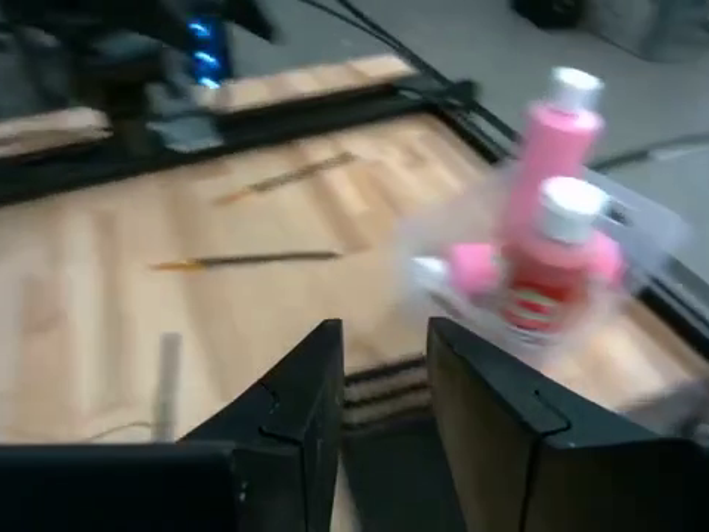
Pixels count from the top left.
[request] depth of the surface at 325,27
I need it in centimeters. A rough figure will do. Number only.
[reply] 301
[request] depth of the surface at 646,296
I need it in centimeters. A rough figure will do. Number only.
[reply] 41
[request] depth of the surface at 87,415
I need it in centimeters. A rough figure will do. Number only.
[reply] 33
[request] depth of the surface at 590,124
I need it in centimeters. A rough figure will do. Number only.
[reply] 35
